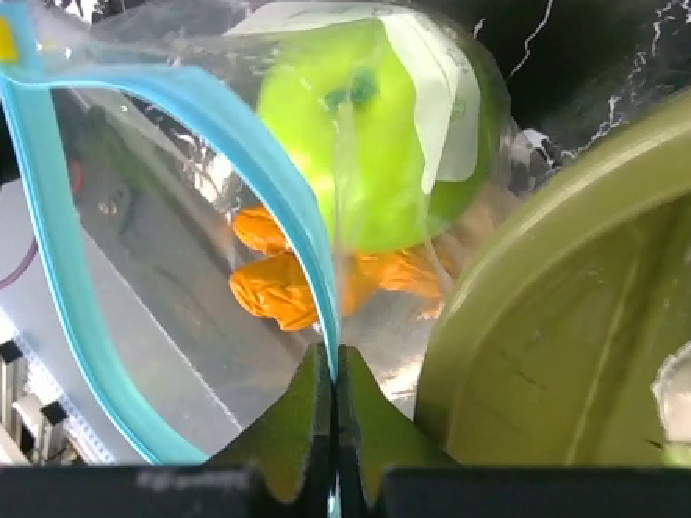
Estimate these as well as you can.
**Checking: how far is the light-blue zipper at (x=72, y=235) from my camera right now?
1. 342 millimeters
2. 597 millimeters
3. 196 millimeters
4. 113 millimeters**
3

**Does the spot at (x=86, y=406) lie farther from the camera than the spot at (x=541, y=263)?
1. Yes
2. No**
1

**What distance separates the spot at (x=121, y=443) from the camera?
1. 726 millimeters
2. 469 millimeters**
1

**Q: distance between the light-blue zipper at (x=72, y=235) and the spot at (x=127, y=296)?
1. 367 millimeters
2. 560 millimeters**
1

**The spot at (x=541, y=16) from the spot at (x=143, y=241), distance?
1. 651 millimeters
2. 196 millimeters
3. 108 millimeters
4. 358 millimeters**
4

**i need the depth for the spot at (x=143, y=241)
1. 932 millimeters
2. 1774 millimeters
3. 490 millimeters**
3

